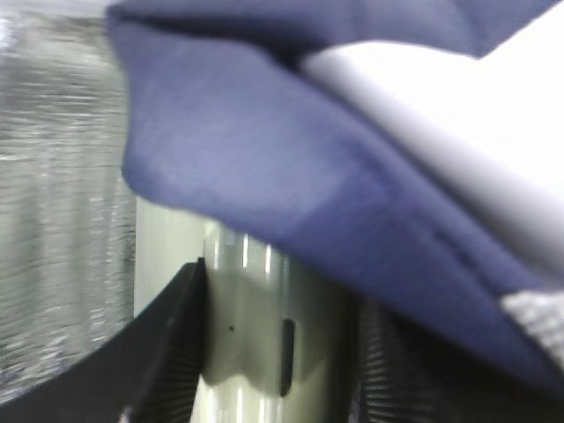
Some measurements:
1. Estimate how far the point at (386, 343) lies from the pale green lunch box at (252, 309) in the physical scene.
about 3.2 cm
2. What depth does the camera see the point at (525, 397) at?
about 6.1 cm
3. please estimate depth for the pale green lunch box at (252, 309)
about 10.1 cm
